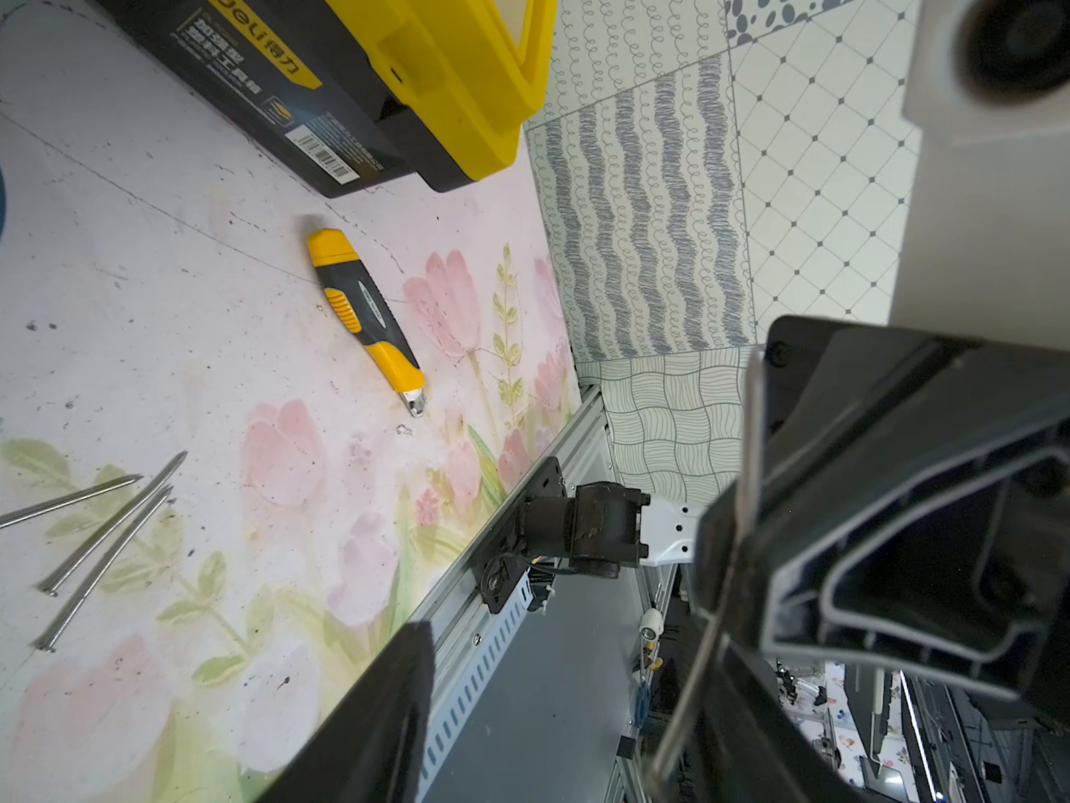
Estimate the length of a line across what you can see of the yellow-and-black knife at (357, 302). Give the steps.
Actual size ≈ 15.4 cm
Edges: (316, 233), (423, 411)
Apparent size = √((423 - 316)² + (411 - 233)²) = 208 px
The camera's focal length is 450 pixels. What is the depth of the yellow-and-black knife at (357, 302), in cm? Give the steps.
Depth = focal length × actual size / apparent size = 450 × 15.4 / 208 = 33.3 cm
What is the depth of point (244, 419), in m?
0.274
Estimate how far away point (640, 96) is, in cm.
60.7
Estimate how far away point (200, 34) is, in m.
0.222
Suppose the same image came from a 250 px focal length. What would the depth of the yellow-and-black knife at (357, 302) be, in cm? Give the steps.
Depth = focal length × actual size / apparent size = 250 × 15.4 / 208 = 18.5 cm
